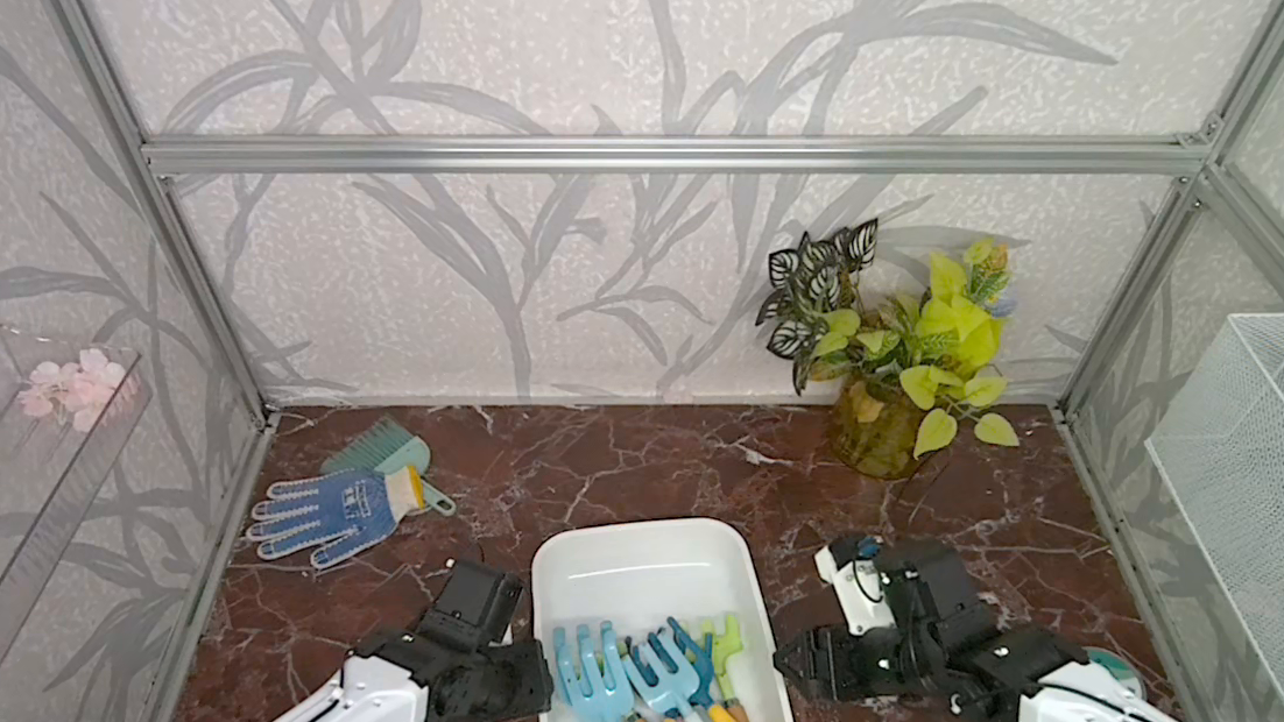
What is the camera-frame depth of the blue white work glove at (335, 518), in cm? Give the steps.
True span ≈ 22.8 cm
Edges: (246, 534), (424, 501)
Span in the image = √((424 − 246)² + (534 − 501)²) = 181 px
Focal length ≈ 860 px
Distance = focal length × true span / span in the image = 860 × 22.8 / 181 = 108.3 cm
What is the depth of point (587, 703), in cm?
90.3
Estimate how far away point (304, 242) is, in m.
1.066
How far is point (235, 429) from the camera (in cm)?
122.4
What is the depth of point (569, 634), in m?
0.945
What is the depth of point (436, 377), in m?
1.248
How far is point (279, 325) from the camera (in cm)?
116.0
